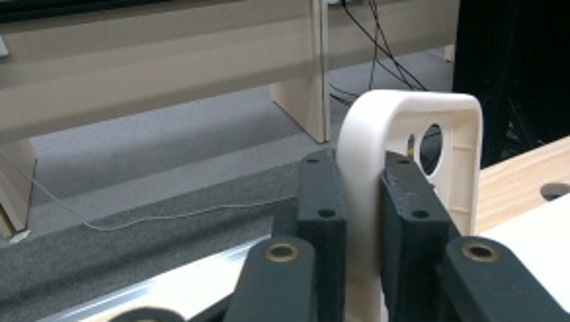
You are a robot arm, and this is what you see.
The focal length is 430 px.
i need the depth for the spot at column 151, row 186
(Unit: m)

1.795m

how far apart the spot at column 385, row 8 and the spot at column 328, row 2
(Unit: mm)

253mm

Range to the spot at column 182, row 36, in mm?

1504mm

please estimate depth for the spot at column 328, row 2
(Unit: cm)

159.1cm

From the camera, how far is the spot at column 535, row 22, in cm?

126.5cm

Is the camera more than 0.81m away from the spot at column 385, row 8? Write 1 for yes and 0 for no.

1

